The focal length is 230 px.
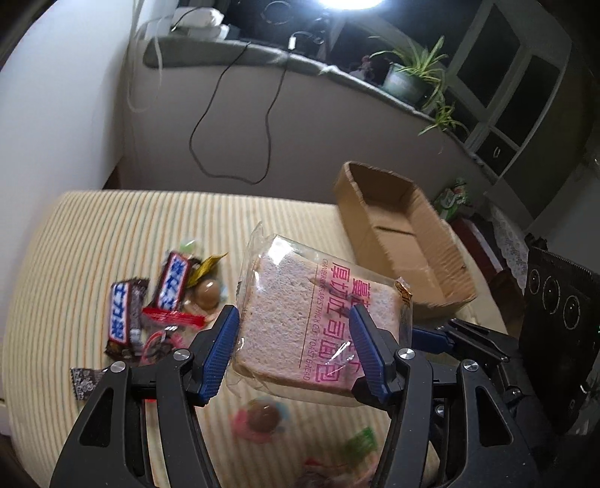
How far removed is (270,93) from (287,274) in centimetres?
50.1

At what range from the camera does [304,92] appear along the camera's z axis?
1.525 feet

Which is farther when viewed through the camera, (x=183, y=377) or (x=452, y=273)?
(x=452, y=273)

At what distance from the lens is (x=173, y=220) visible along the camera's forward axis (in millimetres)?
244

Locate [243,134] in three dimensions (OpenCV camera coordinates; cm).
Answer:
(-13.3, -28.8, 51.7)

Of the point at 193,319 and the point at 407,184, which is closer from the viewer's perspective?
the point at 193,319

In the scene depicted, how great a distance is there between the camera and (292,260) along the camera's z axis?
0.132m

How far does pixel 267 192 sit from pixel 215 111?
0.303m

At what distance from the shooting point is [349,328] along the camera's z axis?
113 millimetres

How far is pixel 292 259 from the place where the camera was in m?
0.133

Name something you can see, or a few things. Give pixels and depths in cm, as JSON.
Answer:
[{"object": "round brown egg-like snack", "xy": [208, 291], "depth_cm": 19.7}, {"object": "open cardboard box", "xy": [394, 233], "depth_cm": 37.3}, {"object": "striped tablecloth", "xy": [113, 233], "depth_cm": 20.0}, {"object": "toast bread packet", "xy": [323, 323], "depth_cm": 12.0}]

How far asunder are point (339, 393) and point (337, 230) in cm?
25.6

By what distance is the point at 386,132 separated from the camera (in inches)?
23.46

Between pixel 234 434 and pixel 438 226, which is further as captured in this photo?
pixel 438 226

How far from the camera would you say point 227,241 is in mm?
253

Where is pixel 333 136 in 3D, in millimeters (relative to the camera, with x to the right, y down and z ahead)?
(105, -314, 584)

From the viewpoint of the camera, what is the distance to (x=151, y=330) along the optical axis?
14.5cm

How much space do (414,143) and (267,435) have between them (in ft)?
2.696
